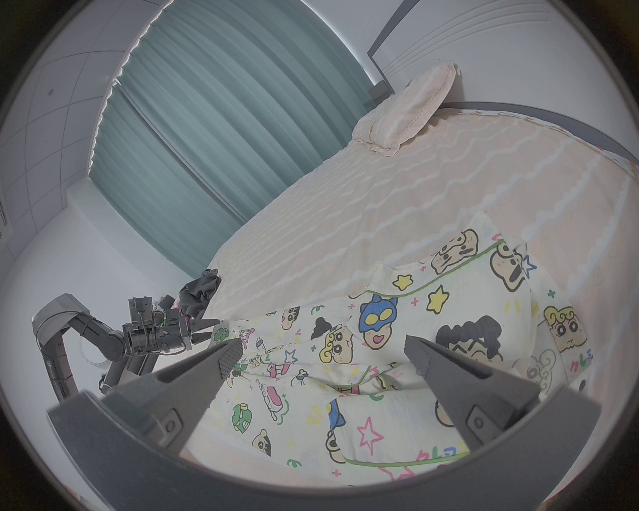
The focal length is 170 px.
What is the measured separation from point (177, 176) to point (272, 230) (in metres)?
1.63

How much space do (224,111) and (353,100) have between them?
1082mm

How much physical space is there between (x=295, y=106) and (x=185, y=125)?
40.75 inches

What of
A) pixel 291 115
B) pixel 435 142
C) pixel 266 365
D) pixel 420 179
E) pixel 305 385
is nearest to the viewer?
pixel 305 385

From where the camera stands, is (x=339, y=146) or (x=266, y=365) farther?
(x=339, y=146)

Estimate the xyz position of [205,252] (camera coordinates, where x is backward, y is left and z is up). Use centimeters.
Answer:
(-205.8, 152.1, 4.6)

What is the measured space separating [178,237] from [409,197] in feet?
8.55

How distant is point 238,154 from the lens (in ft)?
4.33

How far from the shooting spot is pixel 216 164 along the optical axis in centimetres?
136.5

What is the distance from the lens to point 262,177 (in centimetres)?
146.9

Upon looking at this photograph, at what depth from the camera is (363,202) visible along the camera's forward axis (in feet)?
1.23

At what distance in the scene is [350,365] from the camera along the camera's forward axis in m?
0.15

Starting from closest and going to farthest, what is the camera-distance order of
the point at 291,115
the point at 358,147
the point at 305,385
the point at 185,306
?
the point at 305,385 < the point at 185,306 < the point at 358,147 < the point at 291,115

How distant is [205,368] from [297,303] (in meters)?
0.24

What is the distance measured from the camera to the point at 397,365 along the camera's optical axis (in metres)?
0.14

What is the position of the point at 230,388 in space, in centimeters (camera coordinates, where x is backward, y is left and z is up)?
(-23.0, 15.2, -22.7)

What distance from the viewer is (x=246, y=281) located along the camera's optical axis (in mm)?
520

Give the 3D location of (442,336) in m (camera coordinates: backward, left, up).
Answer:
(-0.108, -0.095, -0.062)

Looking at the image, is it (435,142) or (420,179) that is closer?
(420,179)

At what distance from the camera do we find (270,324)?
0.947 ft

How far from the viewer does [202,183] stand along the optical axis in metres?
1.46

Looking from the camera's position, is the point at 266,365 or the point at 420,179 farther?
the point at 420,179

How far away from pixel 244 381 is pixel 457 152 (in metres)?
0.58
